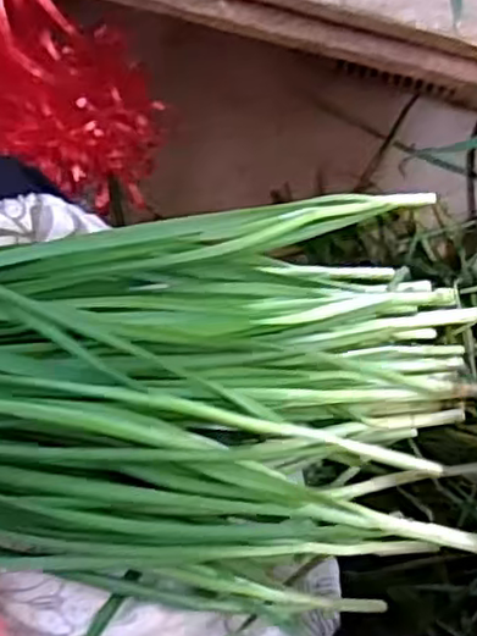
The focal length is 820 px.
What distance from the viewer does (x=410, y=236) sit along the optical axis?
78.6 centimetres

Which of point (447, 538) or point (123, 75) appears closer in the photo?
point (447, 538)

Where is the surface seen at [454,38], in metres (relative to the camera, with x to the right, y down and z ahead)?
(0.108, -0.139, 0.406)

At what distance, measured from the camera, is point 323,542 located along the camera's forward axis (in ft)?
1.136

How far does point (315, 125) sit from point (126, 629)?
0.595 metres

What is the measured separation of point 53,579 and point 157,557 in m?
0.041

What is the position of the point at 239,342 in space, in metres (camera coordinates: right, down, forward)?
(0.001, 0.009, 0.310)

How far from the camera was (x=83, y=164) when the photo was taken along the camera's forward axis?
1.761 feet

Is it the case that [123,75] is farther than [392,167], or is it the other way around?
[392,167]

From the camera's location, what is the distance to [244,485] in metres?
0.307

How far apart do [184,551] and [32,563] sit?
0.193 ft

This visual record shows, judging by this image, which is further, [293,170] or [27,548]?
[293,170]

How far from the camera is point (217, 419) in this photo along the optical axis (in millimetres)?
298

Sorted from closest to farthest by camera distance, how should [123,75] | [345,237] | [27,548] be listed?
[27,548] < [123,75] < [345,237]

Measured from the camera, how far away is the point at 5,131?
19.73 inches

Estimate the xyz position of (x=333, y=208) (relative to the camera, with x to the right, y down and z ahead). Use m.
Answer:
(0.041, -0.047, 0.354)

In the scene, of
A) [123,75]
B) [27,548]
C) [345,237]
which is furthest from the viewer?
[345,237]

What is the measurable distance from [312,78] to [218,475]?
59.2 centimetres

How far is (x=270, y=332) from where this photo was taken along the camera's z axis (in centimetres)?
31.5

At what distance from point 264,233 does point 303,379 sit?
0.218 ft

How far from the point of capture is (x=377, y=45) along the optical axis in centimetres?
42.2

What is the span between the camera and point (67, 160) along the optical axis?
0.528 m

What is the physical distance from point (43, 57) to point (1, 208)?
174 mm
